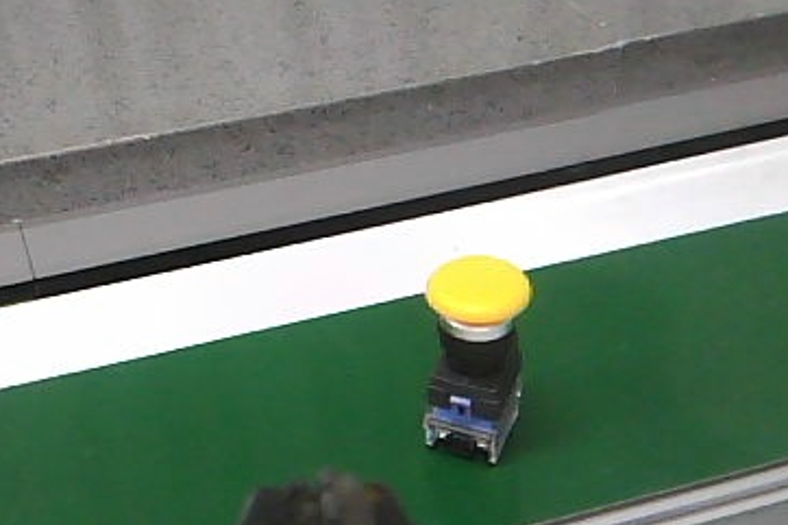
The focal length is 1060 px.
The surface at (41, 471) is 0.066m above the table.
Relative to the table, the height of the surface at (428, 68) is 0.093m.
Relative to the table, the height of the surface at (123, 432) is 0.066m.
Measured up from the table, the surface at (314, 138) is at 0.070m.
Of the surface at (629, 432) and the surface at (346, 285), the surface at (629, 432) is higher.
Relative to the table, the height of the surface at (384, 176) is 0.031m.
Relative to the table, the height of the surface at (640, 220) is 0.000m.
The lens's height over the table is 0.375m.
